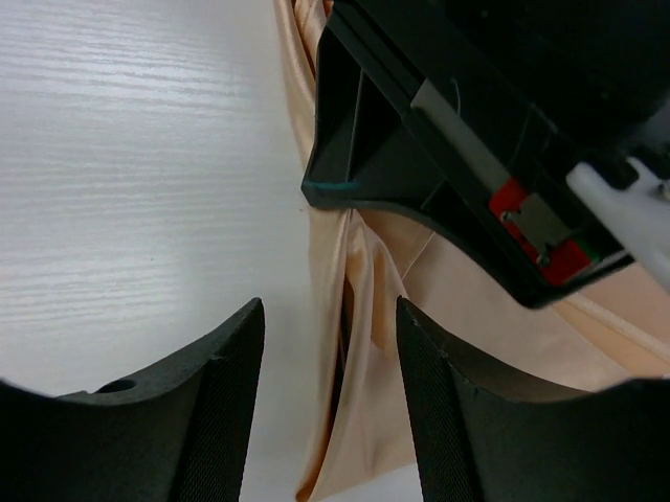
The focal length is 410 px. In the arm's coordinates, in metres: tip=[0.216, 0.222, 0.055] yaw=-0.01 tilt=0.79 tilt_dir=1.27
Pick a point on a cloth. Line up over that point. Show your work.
Cloth: at (605, 335)
Spot straight below the gripper: (299, 283)
Gap right in the image ≈ 0.183 m
Gap up in the image ≈ -0.040 m
Image right, in the arm's axes = (cos(yaw), sin(yaw)) = (cos(-0.01), sin(-0.01)) = (1.000, -0.010)
Image up, in the arm's axes = (-sin(yaw), cos(yaw)) = (0.010, 1.000)
Move = gap right · image right + gap up · image up = 0.183 · (1.000, -0.010) + (-0.040) · (0.010, 1.000) = (0.183, -0.042) m
Goal = tip + move = (0.216, 0.222) + (0.183, -0.042) = (0.399, 0.180) m
Distance to move = √(0.183² + (-0.042)²) = 0.188 m
Lined up before moving (within 0.02 m)? 0.188 ≥ 0.02, so no
